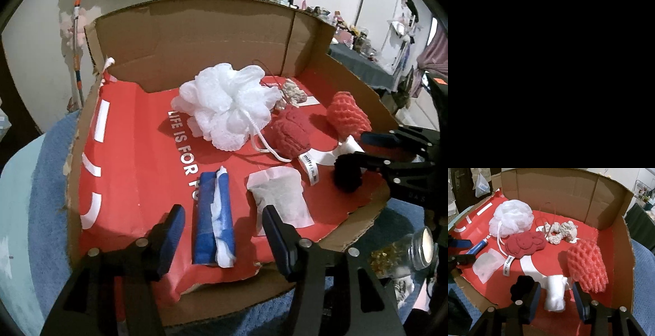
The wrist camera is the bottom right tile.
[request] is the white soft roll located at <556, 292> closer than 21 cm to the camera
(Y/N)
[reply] Y
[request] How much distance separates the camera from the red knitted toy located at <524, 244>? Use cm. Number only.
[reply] 15.3
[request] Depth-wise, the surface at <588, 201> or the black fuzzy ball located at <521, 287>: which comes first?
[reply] black fuzzy ball located at <521, 287>
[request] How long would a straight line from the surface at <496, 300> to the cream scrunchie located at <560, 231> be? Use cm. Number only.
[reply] 16.9
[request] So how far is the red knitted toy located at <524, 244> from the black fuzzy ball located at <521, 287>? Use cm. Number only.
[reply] 7.0
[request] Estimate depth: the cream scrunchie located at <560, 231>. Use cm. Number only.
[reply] 19.5
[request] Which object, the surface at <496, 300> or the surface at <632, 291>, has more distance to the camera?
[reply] surface at <496, 300>
